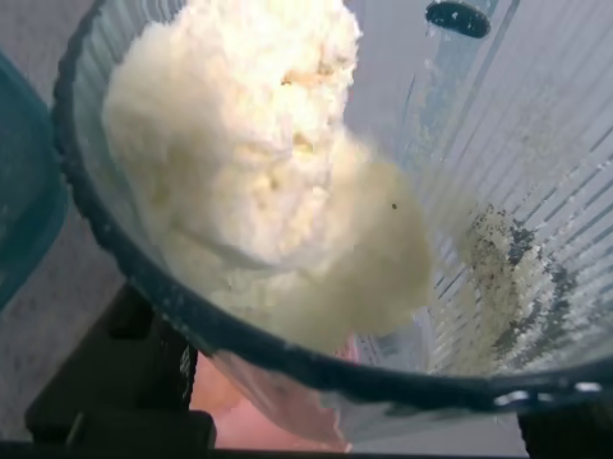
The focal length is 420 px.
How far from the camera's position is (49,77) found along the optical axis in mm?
249

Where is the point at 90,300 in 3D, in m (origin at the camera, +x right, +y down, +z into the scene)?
(-0.118, 0.039, 0.226)

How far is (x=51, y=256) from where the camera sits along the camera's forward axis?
0.22 metres

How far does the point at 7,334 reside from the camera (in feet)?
0.63

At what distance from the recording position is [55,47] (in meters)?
0.26

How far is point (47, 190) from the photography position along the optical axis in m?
0.17

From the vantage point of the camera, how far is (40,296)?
0.21 meters

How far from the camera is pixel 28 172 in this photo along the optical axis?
0.573 feet

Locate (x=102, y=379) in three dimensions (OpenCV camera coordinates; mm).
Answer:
(-36, 26, 72)

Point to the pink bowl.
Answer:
[248, 408]

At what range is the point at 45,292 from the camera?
0.21 metres

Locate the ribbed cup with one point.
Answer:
[594,191]
